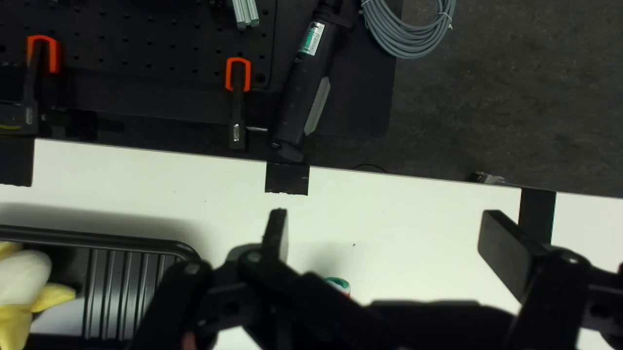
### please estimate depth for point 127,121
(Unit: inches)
Maybe 20.9 in.

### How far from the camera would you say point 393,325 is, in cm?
About 8.1 cm.

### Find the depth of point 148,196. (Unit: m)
Depth: 0.394 m.

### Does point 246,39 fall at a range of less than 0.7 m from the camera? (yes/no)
Yes

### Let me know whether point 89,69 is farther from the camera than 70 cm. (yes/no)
No

